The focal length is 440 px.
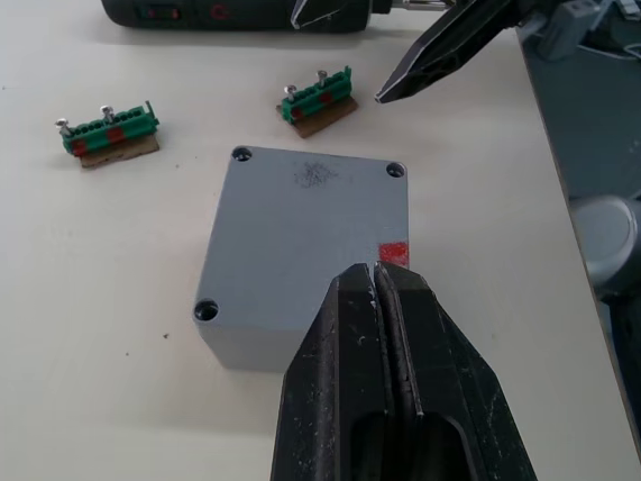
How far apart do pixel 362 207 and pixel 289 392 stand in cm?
11.0

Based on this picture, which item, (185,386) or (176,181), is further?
(176,181)

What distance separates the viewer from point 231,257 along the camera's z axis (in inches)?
5.95

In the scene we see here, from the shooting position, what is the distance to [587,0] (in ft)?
4.232

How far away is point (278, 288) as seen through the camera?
0.147 metres

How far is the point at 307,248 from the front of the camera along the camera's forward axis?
0.508 feet

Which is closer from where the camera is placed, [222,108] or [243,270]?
[243,270]

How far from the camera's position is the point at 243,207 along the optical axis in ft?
0.530

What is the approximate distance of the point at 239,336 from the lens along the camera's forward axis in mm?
148

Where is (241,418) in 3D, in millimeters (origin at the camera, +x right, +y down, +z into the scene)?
(-31, 71, 176)

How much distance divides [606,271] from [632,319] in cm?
4.1

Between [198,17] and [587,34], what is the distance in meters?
1.575

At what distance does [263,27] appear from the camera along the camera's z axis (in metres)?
0.289

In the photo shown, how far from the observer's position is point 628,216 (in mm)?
352

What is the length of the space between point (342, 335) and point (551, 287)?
0.611ft

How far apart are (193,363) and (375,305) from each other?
13.4 centimetres

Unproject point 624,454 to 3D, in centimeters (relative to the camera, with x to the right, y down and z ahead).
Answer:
(12.7, 8.9, 17.9)

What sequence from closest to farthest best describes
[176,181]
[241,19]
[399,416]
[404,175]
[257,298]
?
[399,416]
[257,298]
[404,175]
[176,181]
[241,19]

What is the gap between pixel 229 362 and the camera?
177mm

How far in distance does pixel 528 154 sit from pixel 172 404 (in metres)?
0.232

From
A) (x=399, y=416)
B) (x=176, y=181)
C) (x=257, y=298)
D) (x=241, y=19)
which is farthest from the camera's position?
(x=241, y=19)

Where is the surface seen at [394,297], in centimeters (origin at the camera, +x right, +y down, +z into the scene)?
(1.3, 1.0, 7.5)

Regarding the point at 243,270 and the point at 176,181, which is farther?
the point at 176,181
